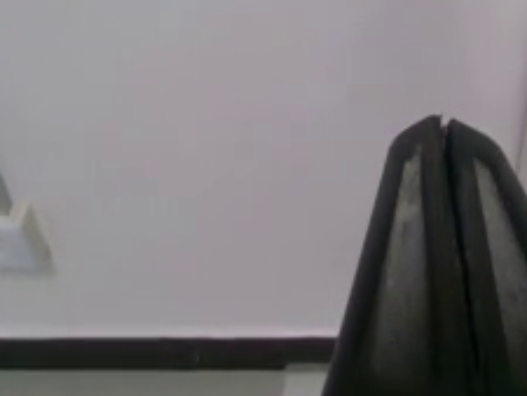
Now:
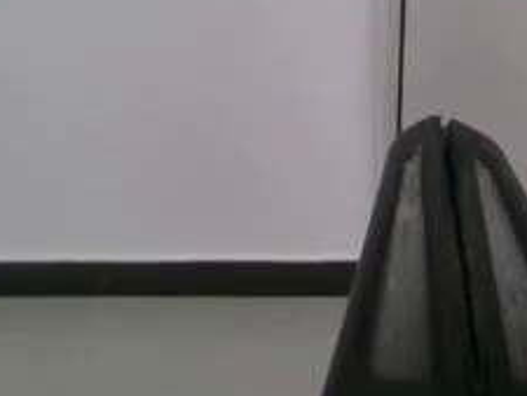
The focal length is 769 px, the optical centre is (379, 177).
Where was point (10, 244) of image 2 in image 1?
[109, 321]
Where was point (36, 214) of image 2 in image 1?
[139, 293]
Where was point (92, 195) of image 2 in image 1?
[201, 275]
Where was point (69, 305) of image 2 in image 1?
[166, 381]
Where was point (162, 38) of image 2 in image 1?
[296, 125]
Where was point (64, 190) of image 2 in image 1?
[172, 271]
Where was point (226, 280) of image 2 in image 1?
[331, 356]
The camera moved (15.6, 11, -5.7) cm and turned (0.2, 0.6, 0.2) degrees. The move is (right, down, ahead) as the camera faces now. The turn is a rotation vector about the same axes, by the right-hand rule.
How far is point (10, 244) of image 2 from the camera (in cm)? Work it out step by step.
Match in image 1: (109, 321)
Lens distortion: small
Corrected for the turn = (109, 321) rotated by (-0.2, -0.6, -0.2) degrees = (100, 325)
Parallax in x = 100 − 10 = 90 px
Pixels from centre = 100 − 379 = -279 px
Depth = (focal length × move right − pixels from centre × move ahead) / parallax = (769 × 15.6 − (-279) × (-5.7)) / 90 = (11996.4 − 1590.3) / 90 = 10406.1 / 90 = 115.6 cm
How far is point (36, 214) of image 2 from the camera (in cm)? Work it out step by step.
Match in image 1: (139, 293)
Lens distortion: small
Corrected for the turn = (139, 293) rotated by (-0.2, -0.6, -0.2) degrees = (130, 297)
Parallax in x = 130 − 36 = 94 px
Pixels from centre = 130 − 379 = -249 px
Depth = (focal length × move right − pixels from centre × move ahead) / parallax = (769 × 15.6 − (-249) × (-5.7)) / 94 = (11996.4 − 1419.3) / 94 = 10577.1 / 94 = 112.5 cm
